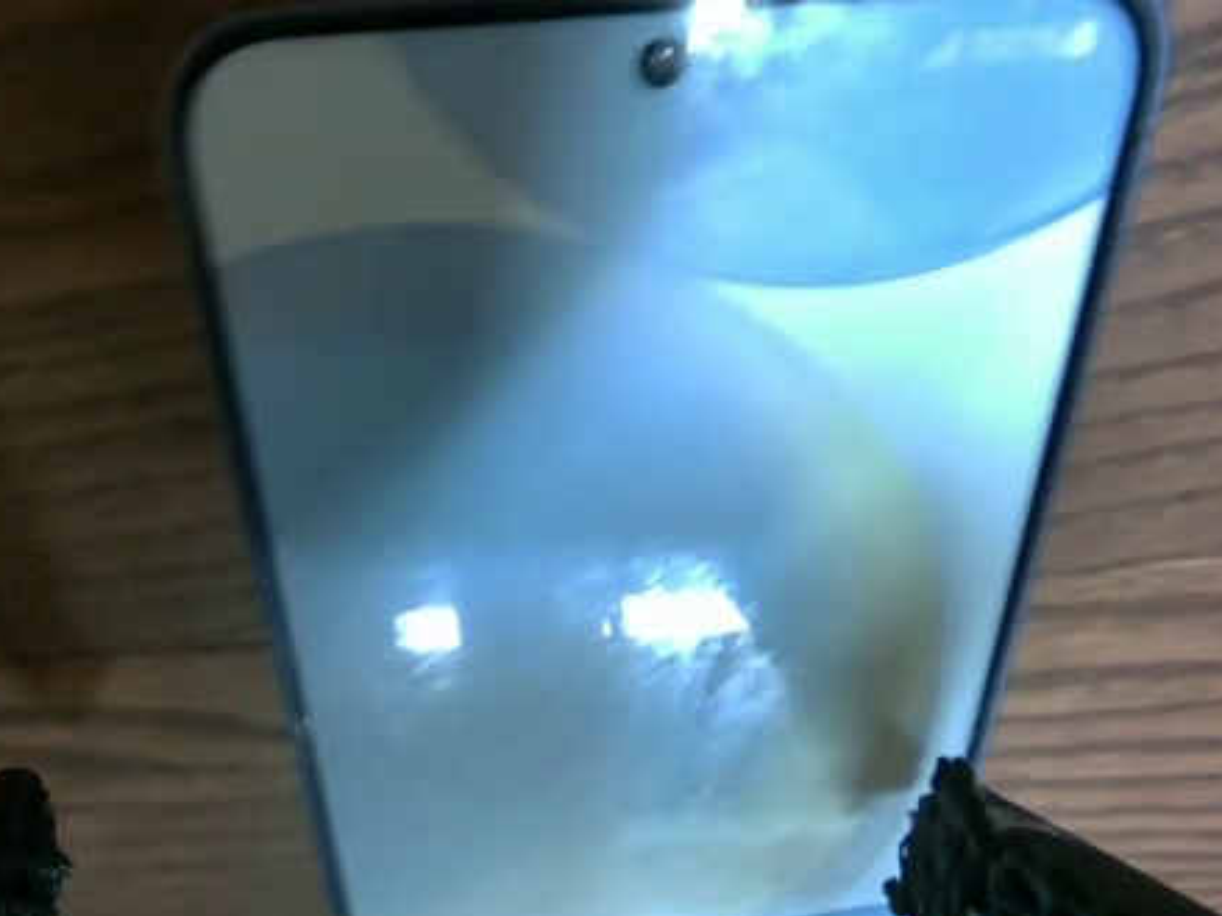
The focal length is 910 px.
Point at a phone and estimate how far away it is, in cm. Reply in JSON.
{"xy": [652, 260], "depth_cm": 7.4}
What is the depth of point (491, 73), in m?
0.067
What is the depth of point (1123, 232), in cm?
8.1
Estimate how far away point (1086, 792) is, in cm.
11.6
